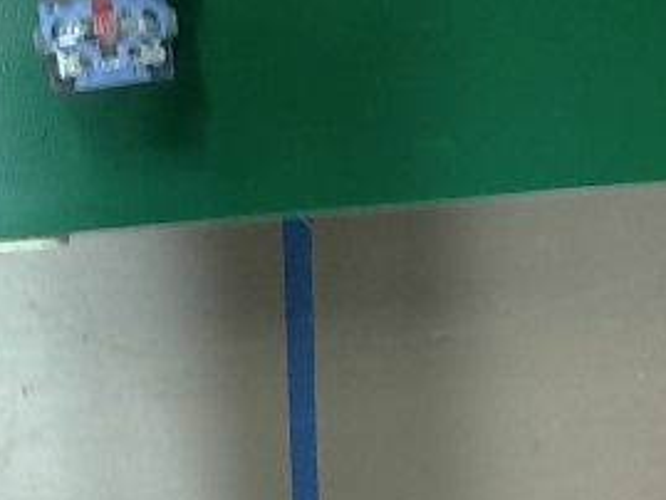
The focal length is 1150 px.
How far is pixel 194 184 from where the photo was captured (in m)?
0.329

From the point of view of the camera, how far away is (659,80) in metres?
0.342

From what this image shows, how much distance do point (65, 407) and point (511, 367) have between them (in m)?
0.165

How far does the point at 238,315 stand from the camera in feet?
1.366

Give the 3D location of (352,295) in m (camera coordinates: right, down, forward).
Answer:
(0.007, 0.016, 0.421)

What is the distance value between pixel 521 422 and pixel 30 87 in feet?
0.751

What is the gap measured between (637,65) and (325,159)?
93 mm

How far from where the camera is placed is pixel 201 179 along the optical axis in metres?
0.329

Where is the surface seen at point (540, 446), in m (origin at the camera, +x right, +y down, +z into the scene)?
(0.077, 0.074, 0.448)

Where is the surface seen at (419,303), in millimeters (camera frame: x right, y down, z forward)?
(31, 19, 425)

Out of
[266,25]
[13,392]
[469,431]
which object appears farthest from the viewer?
[469,431]

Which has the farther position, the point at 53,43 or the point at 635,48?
the point at 635,48

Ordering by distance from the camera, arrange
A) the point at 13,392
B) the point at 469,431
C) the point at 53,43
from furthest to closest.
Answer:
the point at 469,431
the point at 13,392
the point at 53,43

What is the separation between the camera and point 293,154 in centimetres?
33.2

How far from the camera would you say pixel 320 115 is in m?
0.330

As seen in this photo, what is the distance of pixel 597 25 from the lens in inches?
13.18

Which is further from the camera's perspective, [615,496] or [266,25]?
[615,496]

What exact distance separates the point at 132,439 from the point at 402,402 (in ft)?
0.331

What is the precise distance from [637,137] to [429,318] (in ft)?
0.373

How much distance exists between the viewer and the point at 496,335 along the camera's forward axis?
17.06 inches

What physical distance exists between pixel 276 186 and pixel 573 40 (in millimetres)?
94

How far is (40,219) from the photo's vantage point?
32.5 cm

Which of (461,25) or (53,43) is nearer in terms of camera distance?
(53,43)
